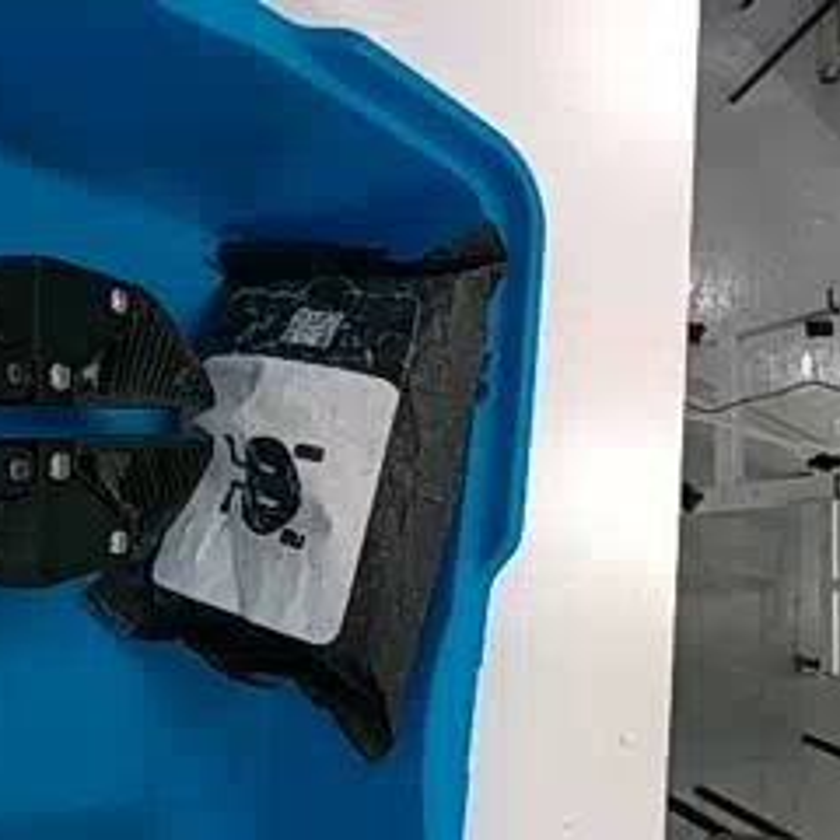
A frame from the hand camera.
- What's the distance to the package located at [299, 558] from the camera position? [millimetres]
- That's 177 millimetres.
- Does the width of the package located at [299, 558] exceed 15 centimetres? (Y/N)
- N
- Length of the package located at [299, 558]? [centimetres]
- 11.4 centimetres.
